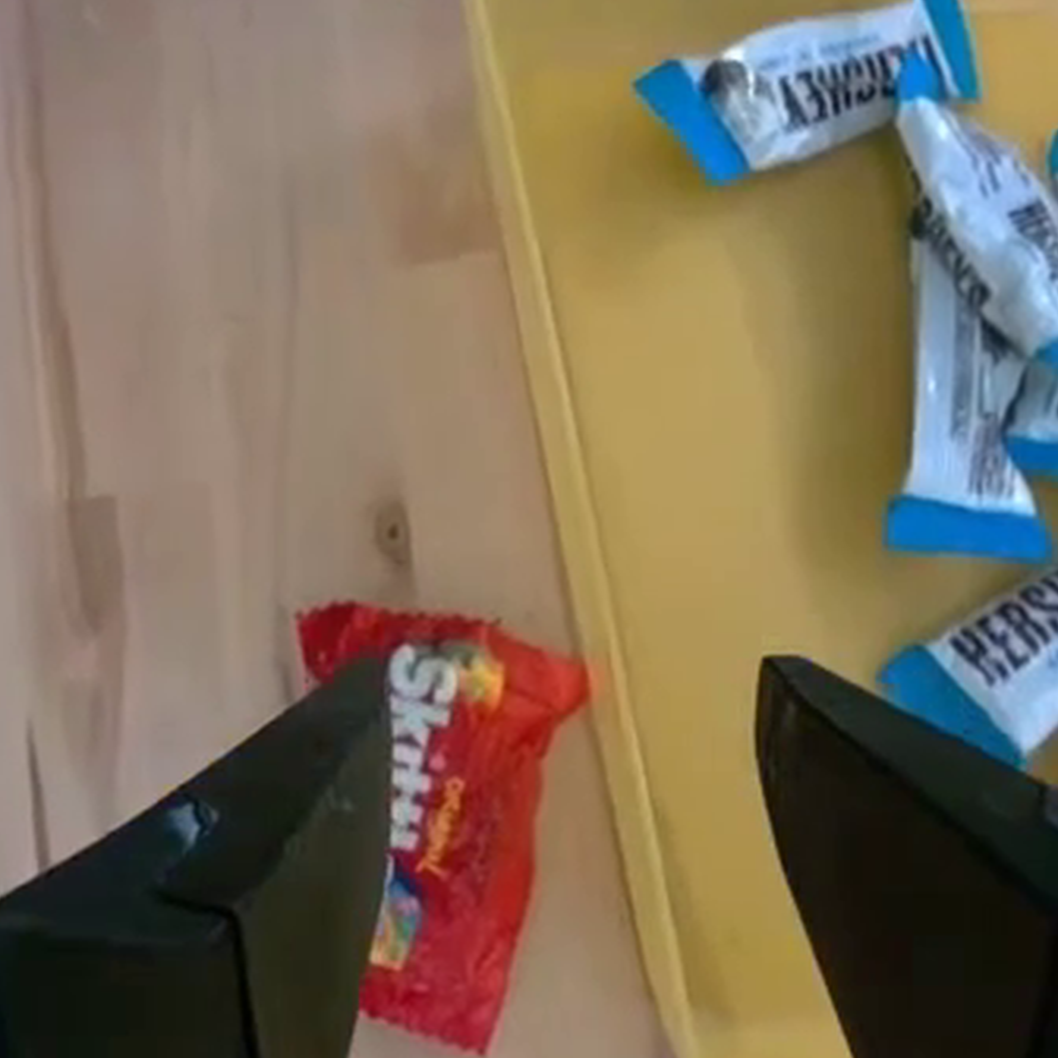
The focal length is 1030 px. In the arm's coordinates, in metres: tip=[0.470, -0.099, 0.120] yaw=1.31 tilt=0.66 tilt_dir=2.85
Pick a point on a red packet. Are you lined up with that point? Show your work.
Red packet: pixel (432, 813)
Spot straight below the gripper: (542, 782)
Error right in the image ≈ -0.022 m
Error up in the image ≈ -0.006 m
Image right, in the arm's axes = (cos(yaw), sin(yaw)) = (cos(1.31), sin(1.31)) = (0.258, 0.966)
Image up, in the arm's axes = (-sin(yaw), cos(yaw)) = (-0.966, 0.258)
Move = error right × image right + error up × image up = -0.022 × (0.258, 0.966) + (-0.006) × (-0.966, 0.258) = (0.000, -0.023) m
Goal = tip + move = (0.470, -0.099) + (0.000, -0.023) = (0.470, -0.122) m
Length of the move = √(0.000² + (-0.023)²) = 0.023 m
Lined up (within 0.02 m)? 0.023 ≥ 0.02, so no
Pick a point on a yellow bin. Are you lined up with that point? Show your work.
Yellow bin: pixel (763, 517)
Spot straight below the gripper: (542, 782)
Error right in the image ≈ 0.052 m
Error up in the image ≈ 0.060 m
Image right, in the arm's axes = (cos(yaw), sin(yaw)) = (cos(1.31), sin(1.31)) = (0.258, 0.966)
Image up, in the arm's axes = (-sin(yaw), cos(yaw)) = (-0.966, 0.258)
Move = error right × image right + error up × image up = 0.052 × (0.258, 0.966) + 0.060 × (-0.966, 0.258) = (-0.045, 0.066) m
Goal = tip + move = (0.470, -0.099) + (-0.045, 0.066) = (0.425, -0.033) m
Length of the move = √((-0.045)² + 0.066²) = 0.080 m
Lined up (within 0.02 m)? 0.080 ≥ 0.02, so no
